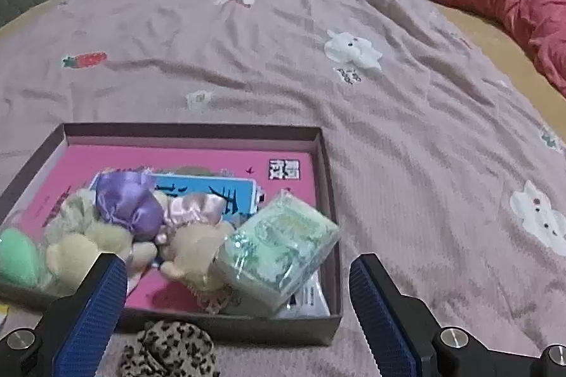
[INFO] width of the purple scrunchie at <125, 207>: 0.050 m
[INFO] the green sponge at <15, 259> z distance from camera: 0.260 m
